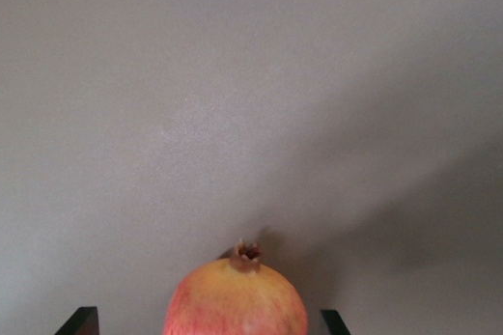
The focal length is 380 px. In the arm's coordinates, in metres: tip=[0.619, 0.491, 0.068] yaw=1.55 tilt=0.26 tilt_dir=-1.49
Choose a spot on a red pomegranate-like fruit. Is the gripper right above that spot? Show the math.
Red pomegranate-like fruit: pixel (235, 332)
Where the gripper would land: (214, 313)
Error right in the picture ≈ 0.010 m
Error up in the picture ≈ -0.007 m
Picture right, in the arm's axes = (cos(yaw), sin(yaw)) = (cos(1.55), sin(1.55)) = (0.021, 1.000)
Picture up, in the arm's axes = (-sin(yaw), cos(yaw)) = (-1.000, 0.021)
Move = error right × picture right + error up × picture up = 0.010 × (0.021, 1.000) + (-0.007) × (-1.000, 0.021) = (0.007, 0.010) m
New position = tip + move = (0.619, 0.491) + (0.007, 0.010) = (0.626, 0.501) m
Length of the move = √(0.007² + 0.010²) = 0.012 m
Lined up (within 0.02 m)? 0.012 < 0.02, so yes
